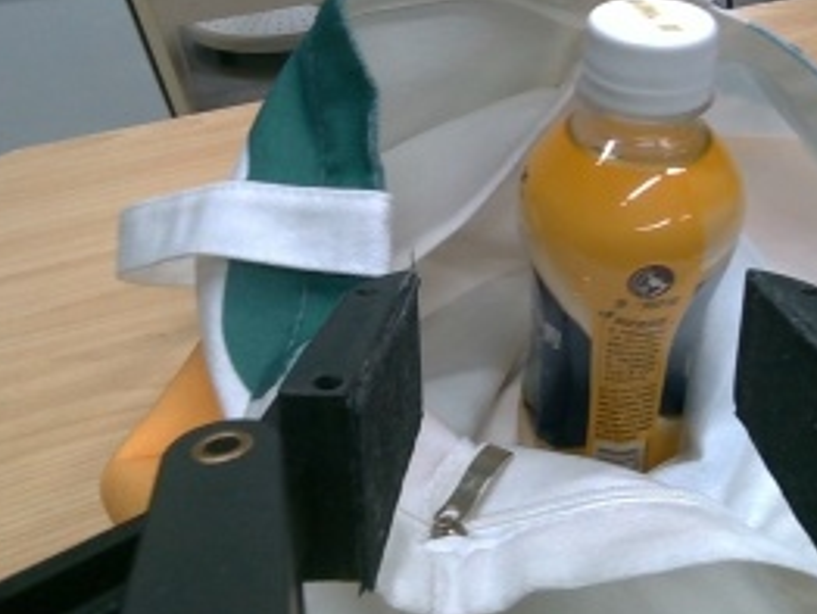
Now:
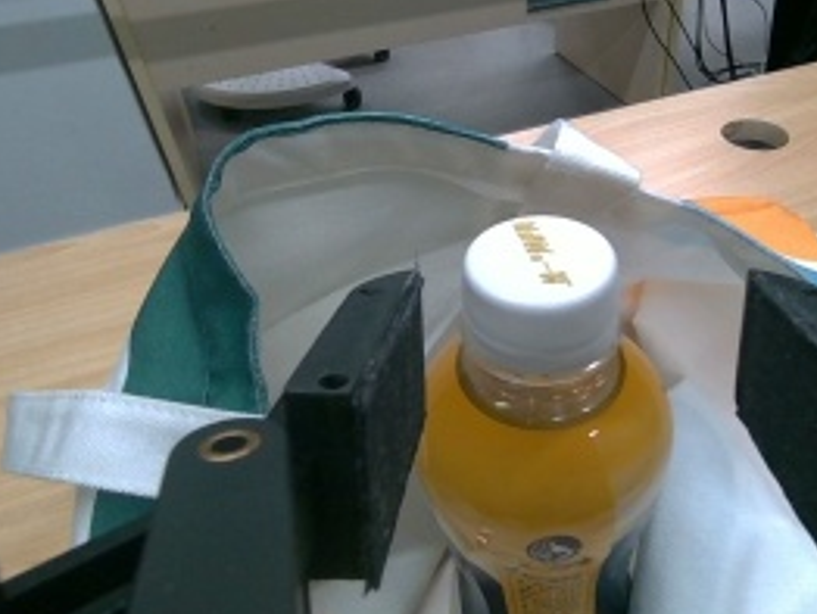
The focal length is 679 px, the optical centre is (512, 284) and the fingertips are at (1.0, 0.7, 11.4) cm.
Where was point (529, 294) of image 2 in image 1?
[648, 38]
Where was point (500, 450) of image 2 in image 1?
[609, 188]
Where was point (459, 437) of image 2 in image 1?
[571, 183]
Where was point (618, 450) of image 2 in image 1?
[709, 195]
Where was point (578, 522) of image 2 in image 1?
[673, 256]
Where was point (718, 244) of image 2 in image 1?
[768, 89]
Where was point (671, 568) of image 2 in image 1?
[723, 359]
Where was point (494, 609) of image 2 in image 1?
[577, 371]
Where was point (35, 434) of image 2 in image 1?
[162, 229]
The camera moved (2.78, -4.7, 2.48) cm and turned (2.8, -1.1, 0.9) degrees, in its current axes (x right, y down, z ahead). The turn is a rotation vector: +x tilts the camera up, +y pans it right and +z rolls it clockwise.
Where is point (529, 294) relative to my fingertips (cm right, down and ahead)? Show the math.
Match in image 1: (648, 38)
Lens distortion: small
With the camera's turn undone = (648, 38) rotated by (-2.8, 1.1, -0.9) degrees = (656, 72)
Parallax in y = 72 - 294 = -222 px
Pixels from centre = 72 - 284 = -212 px
Depth = (focal length * move down - pixels from centre * move ahead) / parallax = (679 * (-4.7) - (-212) * 2.48) / (-222) = (-3191.3 - (-525.76)) / (-222) = -2665.54 / (-222) = 12.0 cm
Right of the camera = (x - centre x) * depth / focal length = (529 - 512) * 12.0 / 679 = 0.3 cm
Down from the camera = (y - centre y) * depth / focal length = (294 - 284) * 12.0 / 679 = 0.2 cm
From the fingertips = (right, down, depth) - fingertips = (0.3, 0.2, 12.0) - (1.0, 0.7, 11.4) = (-0.7, -0.5, 0.6) cm
If I closed now, would that point be between the fingertips? maybe
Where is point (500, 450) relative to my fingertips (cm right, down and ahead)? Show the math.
Match in image 1: (609, 188)
Lens distortion: small
With the camera's turn undone = (609, 188) rotated by (-2.8, 1.1, -0.9) degrees = (620, 220)
Parallax in y = 220 - 450 = -230 px
Pixels from centre = 220 - 284 = -64 px
Depth = (focal length * move down - pixels from centre * move ahead) / parallax = (679 * (-4.7) - (-64) * 2.48) / (-230) = (-3191.3 - (-158.72)) / (-230) = -3032.58 / (-230) = 13.2 cm
Right of the camera = (x - centre x) * depth / focal length = (500 - 512) * 13.2 / 679 = -0.2 cm
Down from the camera = (y - centre y) * depth / focal length = (450 - 284) * 13.2 / 679 = 3.2 cm
From the fingertips = (right, down, depth) - fingertips = (-0.2, 3.2, 13.2) - (1.0, 0.7, 11.4) = (-1.2, 2.5, 1.8) cm
If I closed now, would that point be between the fingertips? no
